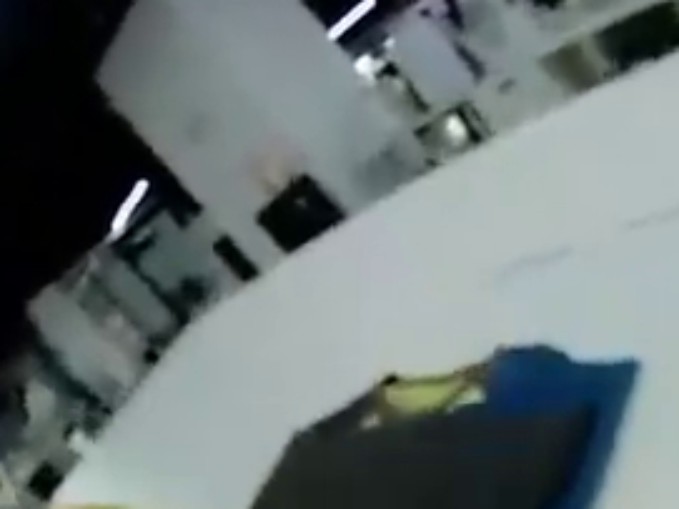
So how far away from us is the surface at (136, 312) in this picture? Answer in metres. Number only. -> 6.15
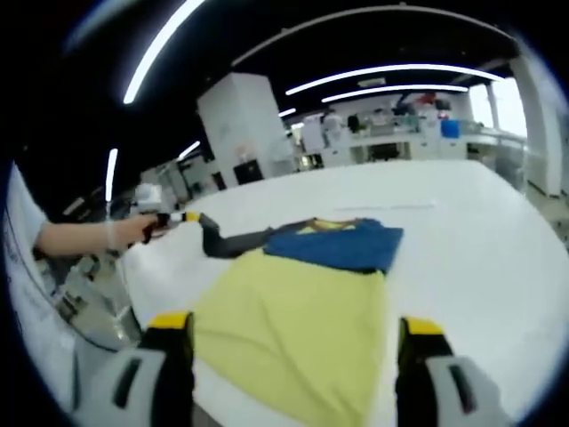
So how far away from us is the surface at (195, 161) in this picture? Answer in metres. Number only. -> 5.16
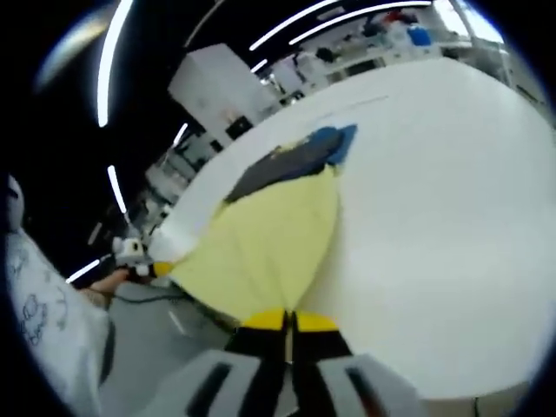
So how far away from us is the surface at (389, 124) in this picture? Answer in metres. Number only. -> 0.27
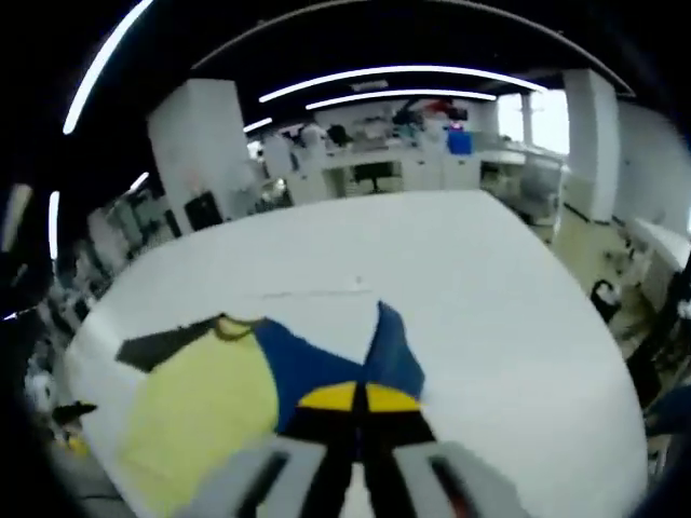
So how far away from us is the surface at (539, 366) in this picture? Answer in metres. Number only. -> 0.23
